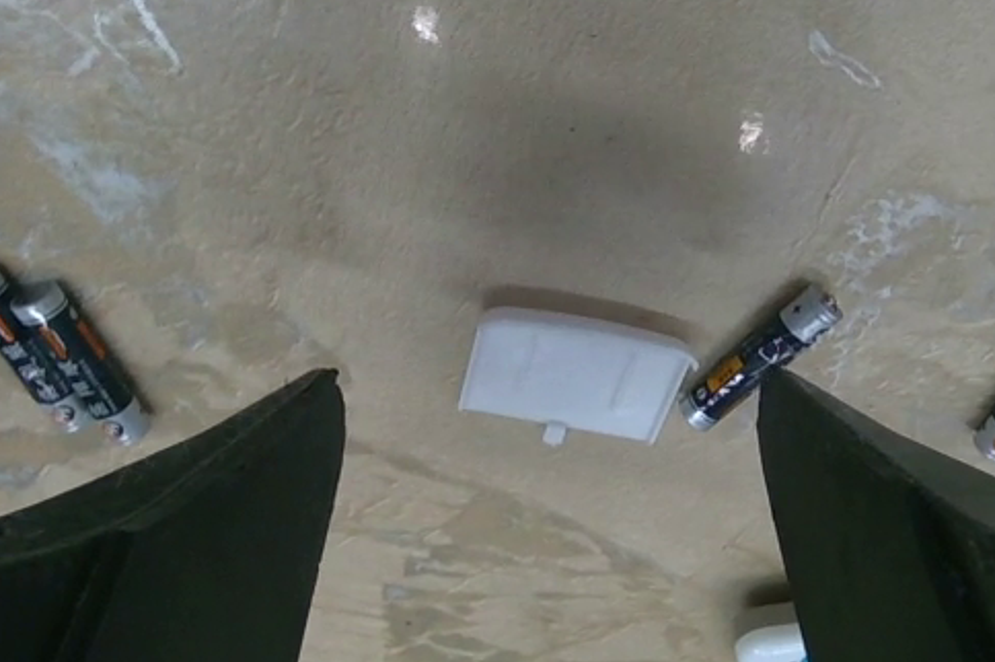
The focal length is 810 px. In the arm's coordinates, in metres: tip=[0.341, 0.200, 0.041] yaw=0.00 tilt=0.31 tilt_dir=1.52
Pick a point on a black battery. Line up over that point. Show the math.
Black battery: at (40, 307)
Going straight down, the gripper lands at: (548, 295)
Error right in the image ≈ -0.105 m
Error up in the image ≈ 0.003 m
Image right, in the arm's axes = (cos(yaw), sin(yaw)) = (cos(0.00), sin(0.00)) = (1.000, 0.000)
Image up, in the arm's axes = (-sin(yaw), cos(yaw)) = (0.000, 1.000)
Move = error right × image right + error up × image up = -0.105 × (1.000, 0.000) + 0.003 × (0.000, 1.000) = (-0.105, 0.003) m
New position = tip + move = (0.341, 0.200) + (-0.105, 0.003) = (0.236, 0.203) m
Length of the move = √((-0.105)² + 0.003²) = 0.105 m
Lined up before moving (within 0.02 m)? 0.105 ≥ 0.02, so no
